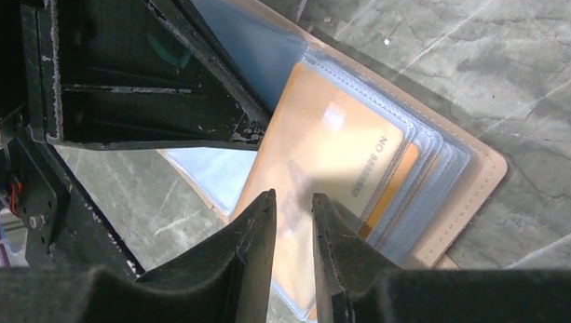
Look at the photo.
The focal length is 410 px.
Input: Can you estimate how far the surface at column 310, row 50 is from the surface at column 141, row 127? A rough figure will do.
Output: The distance of the surface at column 141, row 127 from the surface at column 310, row 50 is about 74 mm.
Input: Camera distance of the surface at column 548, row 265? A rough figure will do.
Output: Relative to the camera, the surface at column 548, row 265 sits at a depth of 124 mm.
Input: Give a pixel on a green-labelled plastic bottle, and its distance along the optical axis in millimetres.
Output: I can't tell, because I don't see any green-labelled plastic bottle.
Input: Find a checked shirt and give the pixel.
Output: I'd need a view that shows the checked shirt, and this one doesn't.
